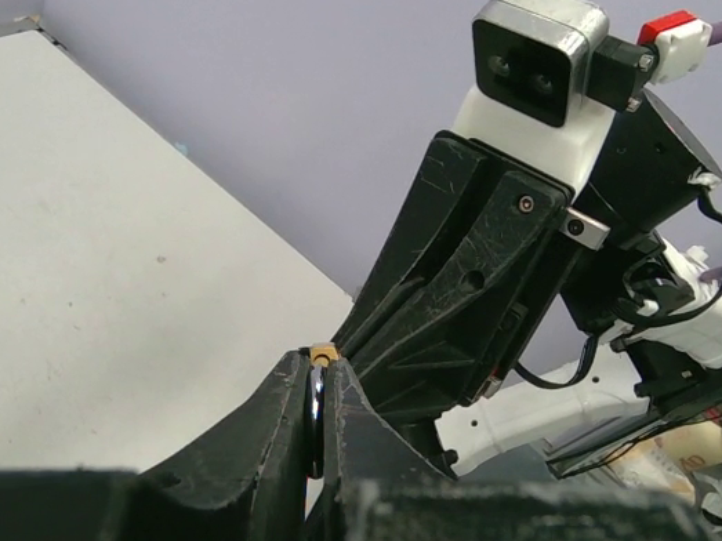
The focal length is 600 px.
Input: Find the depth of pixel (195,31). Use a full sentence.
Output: In camera coordinates, pixel (195,31) has a depth of 32.3 inches.
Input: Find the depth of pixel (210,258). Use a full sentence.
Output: In camera coordinates, pixel (210,258) has a depth of 30.3 inches.
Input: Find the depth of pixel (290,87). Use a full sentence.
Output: In camera coordinates, pixel (290,87) has a depth of 31.9 inches.
